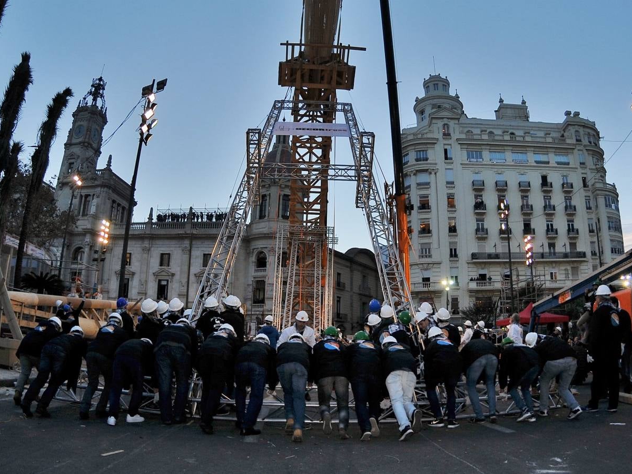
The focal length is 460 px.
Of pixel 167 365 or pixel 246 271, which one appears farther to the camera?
pixel 246 271

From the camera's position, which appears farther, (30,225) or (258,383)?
(30,225)

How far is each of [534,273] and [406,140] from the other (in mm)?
20596

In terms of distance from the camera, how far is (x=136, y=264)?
46082mm

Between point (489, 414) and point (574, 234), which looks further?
point (574, 234)

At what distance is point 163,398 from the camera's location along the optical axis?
724 centimetres

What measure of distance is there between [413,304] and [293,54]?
11.4 m

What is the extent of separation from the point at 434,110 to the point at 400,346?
54.9 metres

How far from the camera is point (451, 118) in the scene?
182 ft

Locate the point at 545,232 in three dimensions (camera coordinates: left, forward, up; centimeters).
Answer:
(-2609, 5192, 51)

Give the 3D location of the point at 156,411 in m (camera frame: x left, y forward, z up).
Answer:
(2.83, 8.05, -3.09)

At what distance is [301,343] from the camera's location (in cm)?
713

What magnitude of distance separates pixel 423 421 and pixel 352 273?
43.7 metres

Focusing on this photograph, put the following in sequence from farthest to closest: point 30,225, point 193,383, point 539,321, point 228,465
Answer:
point 30,225, point 539,321, point 193,383, point 228,465

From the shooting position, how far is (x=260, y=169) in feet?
54.8

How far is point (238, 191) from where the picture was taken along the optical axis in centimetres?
1679

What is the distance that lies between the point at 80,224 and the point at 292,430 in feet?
156

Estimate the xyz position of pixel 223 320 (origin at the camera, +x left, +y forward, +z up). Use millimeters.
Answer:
(1845, 9080, -1665)

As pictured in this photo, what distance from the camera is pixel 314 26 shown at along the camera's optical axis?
17.9 metres

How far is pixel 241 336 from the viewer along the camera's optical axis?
9200 millimetres

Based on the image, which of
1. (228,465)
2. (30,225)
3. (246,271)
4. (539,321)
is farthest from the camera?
(246,271)

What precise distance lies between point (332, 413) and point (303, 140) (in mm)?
14810

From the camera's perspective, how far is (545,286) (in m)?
48.3
